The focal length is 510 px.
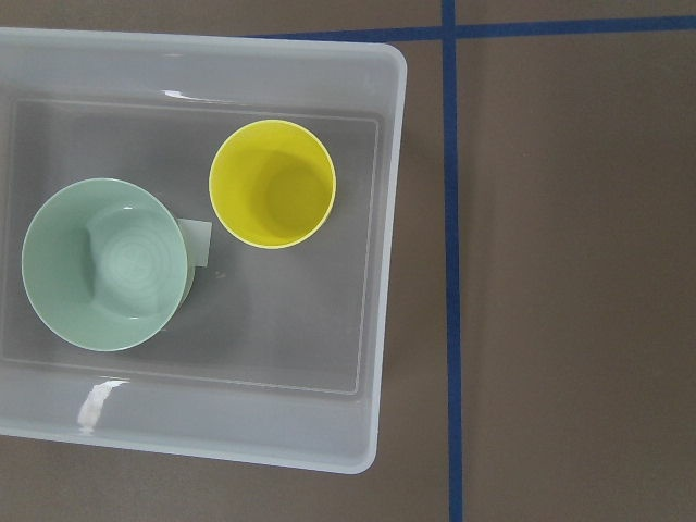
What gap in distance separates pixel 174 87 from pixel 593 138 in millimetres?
307

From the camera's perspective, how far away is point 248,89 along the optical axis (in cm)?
36.4

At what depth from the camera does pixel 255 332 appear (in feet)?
1.268

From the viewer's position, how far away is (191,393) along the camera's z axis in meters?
0.387

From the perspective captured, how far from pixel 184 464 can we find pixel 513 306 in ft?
0.917

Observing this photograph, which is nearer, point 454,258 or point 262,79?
point 262,79

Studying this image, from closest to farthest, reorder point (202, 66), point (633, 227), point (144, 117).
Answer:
point (202, 66) → point (633, 227) → point (144, 117)

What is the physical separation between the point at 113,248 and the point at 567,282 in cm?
34.2

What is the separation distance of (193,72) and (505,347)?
291mm

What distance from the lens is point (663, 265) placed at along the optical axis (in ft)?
1.195

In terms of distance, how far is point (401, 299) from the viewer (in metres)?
0.378

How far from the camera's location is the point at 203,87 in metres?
0.366

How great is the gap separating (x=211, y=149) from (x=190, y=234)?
6.7 centimetres

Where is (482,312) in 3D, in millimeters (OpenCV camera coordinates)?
(99, 36, 374)

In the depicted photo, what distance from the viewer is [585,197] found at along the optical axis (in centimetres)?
36.7

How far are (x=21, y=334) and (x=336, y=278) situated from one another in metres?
0.255

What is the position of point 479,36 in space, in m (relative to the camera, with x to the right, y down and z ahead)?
(0.096, -0.167, 0.371)

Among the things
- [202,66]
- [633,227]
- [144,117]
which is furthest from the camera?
[144,117]

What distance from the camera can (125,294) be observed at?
390 mm

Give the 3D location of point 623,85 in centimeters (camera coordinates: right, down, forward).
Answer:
(19.9, -12.9, 36.4)

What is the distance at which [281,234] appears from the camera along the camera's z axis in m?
0.361

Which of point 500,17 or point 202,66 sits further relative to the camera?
point 500,17
